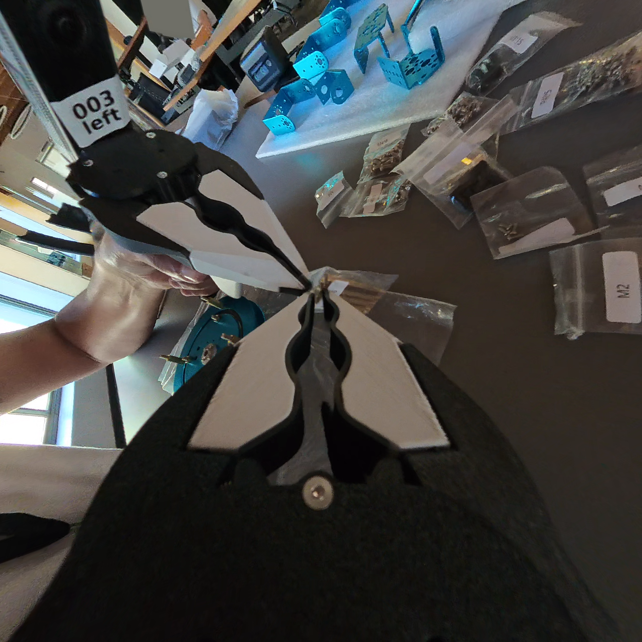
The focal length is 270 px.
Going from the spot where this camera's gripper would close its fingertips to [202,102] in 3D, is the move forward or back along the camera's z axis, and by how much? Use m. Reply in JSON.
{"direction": "forward", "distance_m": 0.413}

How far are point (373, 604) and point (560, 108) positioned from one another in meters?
0.239

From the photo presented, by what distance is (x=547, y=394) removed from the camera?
11.3 cm

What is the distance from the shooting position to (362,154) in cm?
26.2

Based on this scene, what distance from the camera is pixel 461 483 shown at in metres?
0.057

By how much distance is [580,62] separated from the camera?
0.517 ft

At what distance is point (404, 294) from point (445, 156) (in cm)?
9.7

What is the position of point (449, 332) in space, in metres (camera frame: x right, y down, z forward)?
(0.070, 0.007, 0.147)

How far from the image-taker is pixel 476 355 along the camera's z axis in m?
0.135

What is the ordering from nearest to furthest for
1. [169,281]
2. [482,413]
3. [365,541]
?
1. [365,541]
2. [482,413]
3. [169,281]

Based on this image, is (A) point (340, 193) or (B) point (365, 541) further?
(A) point (340, 193)

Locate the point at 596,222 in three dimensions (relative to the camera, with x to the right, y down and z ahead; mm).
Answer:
(127, -45, 124)

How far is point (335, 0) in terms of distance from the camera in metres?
0.403

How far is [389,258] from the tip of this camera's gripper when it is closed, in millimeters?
70

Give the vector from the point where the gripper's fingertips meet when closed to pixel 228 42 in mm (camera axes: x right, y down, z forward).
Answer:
(-586, -1749, 1557)

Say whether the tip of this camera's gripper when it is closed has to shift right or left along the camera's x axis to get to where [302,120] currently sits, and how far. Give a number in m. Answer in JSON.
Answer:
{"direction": "left", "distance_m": 0.025}

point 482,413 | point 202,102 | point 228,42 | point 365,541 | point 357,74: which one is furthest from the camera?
point 228,42

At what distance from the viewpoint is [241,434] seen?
0.066 meters

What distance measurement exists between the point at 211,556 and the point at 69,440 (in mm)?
2827

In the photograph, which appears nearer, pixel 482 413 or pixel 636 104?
pixel 482 413

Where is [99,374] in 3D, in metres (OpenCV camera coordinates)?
(-2.254, 0.542, 2.736)

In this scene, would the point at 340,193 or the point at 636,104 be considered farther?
the point at 340,193

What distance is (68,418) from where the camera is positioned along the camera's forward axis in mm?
2214

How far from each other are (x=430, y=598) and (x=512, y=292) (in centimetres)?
13.7

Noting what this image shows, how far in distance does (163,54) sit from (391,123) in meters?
3.249

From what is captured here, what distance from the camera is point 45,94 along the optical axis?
132 mm

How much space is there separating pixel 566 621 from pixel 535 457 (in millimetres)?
89
